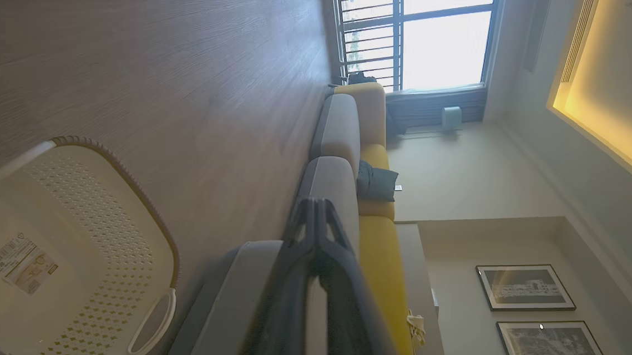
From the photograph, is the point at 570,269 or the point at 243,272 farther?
the point at 570,269

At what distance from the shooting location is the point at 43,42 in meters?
0.42

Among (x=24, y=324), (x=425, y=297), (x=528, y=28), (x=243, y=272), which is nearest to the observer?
(x=24, y=324)

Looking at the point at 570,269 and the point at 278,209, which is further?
the point at 570,269

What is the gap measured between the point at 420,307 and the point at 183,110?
5.965 feet

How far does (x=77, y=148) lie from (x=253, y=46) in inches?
41.18

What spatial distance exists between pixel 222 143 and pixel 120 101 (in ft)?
1.28

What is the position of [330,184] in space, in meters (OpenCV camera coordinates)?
(0.086, 0.046, 1.665)

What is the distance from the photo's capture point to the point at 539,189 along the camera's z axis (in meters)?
2.57

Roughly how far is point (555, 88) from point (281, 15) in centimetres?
274.9

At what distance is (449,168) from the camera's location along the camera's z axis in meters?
3.03

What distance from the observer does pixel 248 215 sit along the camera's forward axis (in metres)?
1.10

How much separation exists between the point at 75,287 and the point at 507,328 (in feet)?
8.17

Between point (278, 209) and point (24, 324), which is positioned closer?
point (24, 324)

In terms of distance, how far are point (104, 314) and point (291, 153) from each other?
130.7 centimetres

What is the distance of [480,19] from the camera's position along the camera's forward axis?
3.08 meters

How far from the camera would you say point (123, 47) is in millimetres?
570

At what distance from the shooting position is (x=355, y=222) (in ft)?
5.69

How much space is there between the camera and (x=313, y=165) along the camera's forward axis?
1888 millimetres

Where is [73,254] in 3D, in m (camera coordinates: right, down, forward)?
(-0.400, 0.127, 0.446)

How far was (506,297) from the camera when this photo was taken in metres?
2.09

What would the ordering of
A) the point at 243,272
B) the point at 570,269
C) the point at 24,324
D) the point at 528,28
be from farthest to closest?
the point at 528,28, the point at 570,269, the point at 243,272, the point at 24,324

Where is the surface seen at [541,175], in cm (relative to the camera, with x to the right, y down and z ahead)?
(233.2, -1.9, 270.6)
